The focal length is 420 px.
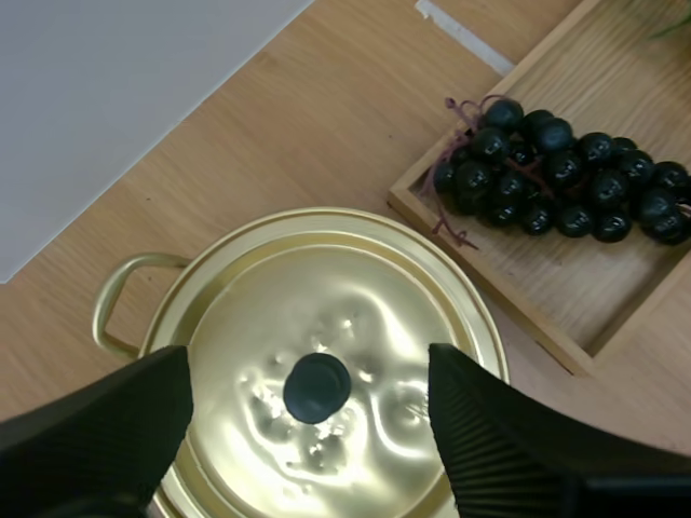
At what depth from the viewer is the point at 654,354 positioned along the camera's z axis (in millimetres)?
256

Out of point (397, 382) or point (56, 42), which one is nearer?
point (397, 382)

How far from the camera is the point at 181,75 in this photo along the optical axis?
0.968 ft

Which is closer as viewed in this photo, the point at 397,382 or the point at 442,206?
the point at 397,382

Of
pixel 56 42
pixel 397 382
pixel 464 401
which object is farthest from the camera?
pixel 56 42

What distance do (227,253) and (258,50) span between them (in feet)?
0.591

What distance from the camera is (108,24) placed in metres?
0.310

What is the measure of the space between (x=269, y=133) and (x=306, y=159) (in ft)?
0.108

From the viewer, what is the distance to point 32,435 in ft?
0.208

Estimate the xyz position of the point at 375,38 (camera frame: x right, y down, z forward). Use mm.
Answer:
(16, -160, 303)

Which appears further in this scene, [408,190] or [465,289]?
[408,190]

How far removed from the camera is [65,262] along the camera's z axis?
28.1cm

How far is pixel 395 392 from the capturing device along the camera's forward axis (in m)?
0.188

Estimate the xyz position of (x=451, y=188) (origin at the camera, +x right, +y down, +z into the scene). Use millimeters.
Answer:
(57, -40, 243)

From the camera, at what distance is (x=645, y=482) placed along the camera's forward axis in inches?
1.89

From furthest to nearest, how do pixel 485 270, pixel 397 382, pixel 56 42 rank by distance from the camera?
1. pixel 56 42
2. pixel 485 270
3. pixel 397 382

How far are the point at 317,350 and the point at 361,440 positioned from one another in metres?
0.044

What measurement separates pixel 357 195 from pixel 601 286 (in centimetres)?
16.3

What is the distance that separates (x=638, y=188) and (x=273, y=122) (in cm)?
22.8

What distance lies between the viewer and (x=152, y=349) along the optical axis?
19.6 centimetres

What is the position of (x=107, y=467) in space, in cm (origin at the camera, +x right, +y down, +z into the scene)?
(-4.7, 4.0, 7.9)

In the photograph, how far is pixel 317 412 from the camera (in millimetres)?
163

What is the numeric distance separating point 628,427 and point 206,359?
247mm
